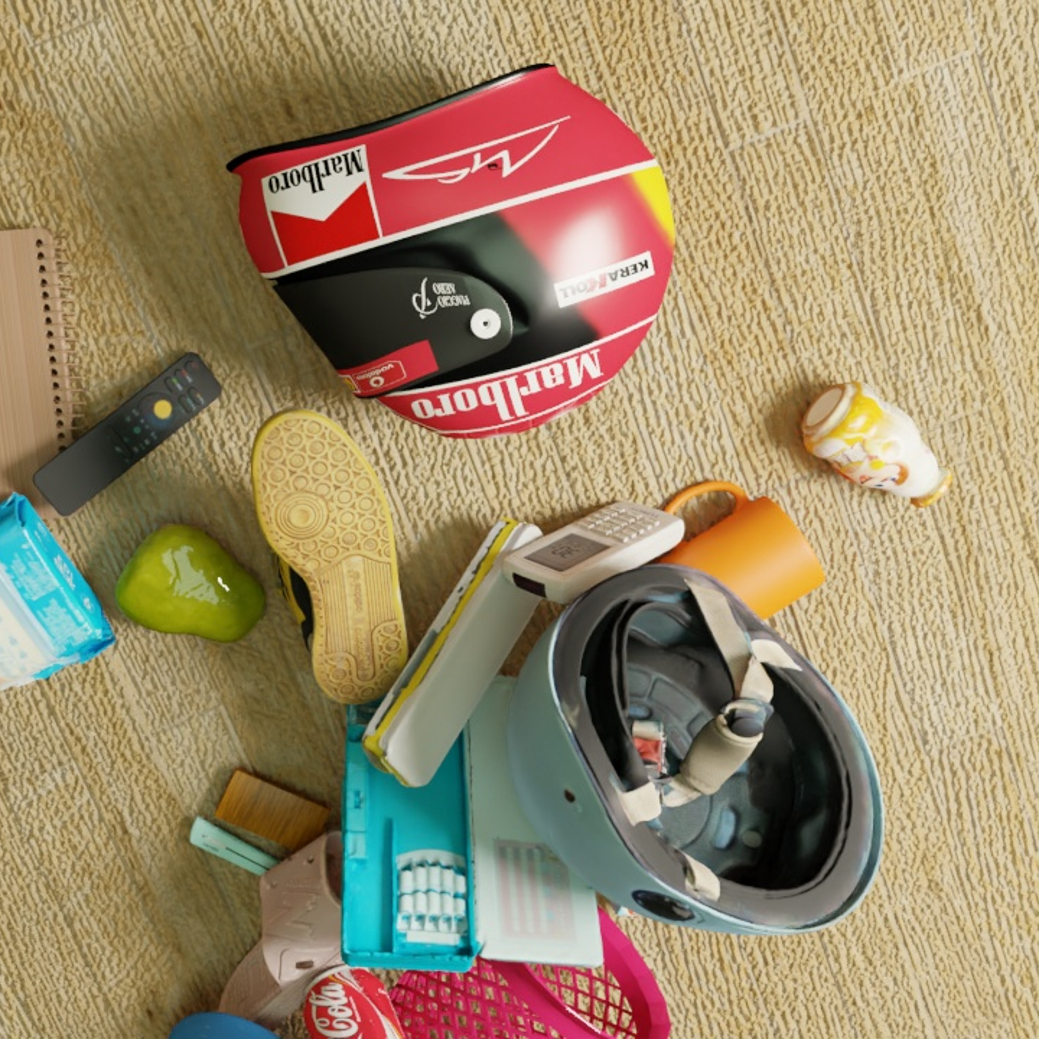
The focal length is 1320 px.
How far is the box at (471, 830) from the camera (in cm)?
95.6
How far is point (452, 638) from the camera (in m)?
0.930
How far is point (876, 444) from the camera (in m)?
0.940
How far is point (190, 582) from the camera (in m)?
0.966
